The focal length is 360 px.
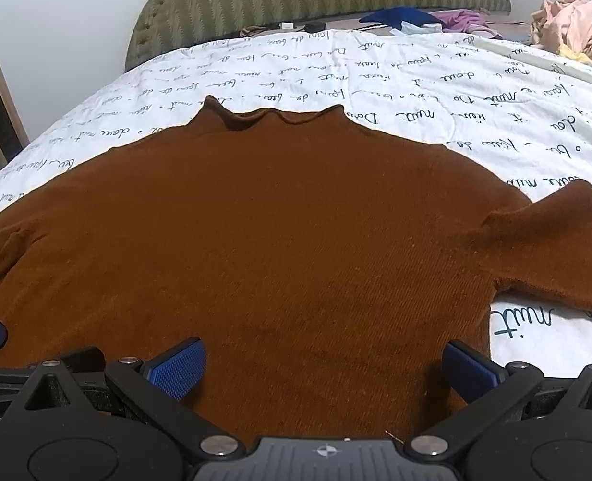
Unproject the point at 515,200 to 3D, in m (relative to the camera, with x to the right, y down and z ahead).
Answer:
(0.160, -0.031, 0.226)

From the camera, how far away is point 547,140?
29.0cm

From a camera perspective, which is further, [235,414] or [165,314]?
[165,314]

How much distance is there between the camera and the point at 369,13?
1.284 meters

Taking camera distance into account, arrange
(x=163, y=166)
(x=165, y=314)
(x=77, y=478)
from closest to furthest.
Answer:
(x=77, y=478)
(x=165, y=314)
(x=163, y=166)

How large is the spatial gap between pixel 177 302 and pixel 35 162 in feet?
1.266

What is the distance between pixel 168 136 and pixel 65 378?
34.8cm

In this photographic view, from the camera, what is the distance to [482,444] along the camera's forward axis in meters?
0.050

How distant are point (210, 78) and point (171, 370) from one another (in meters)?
0.512

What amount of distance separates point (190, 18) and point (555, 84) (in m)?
1.121

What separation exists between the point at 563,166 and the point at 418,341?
9.39 inches

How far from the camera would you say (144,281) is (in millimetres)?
219

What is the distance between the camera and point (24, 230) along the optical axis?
27.4 cm

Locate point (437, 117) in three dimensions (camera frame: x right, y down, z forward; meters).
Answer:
(0.149, -0.134, 0.348)

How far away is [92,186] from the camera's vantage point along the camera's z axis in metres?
0.325

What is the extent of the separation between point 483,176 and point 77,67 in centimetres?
127.7

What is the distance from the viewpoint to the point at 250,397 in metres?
0.154

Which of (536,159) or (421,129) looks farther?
(421,129)

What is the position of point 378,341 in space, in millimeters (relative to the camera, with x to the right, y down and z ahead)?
(40, 49, 166)

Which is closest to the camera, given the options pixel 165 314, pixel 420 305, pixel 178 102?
pixel 420 305

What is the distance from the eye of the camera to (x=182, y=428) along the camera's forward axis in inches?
2.41

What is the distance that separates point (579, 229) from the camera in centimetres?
19.0

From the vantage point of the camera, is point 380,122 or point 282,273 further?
point 380,122
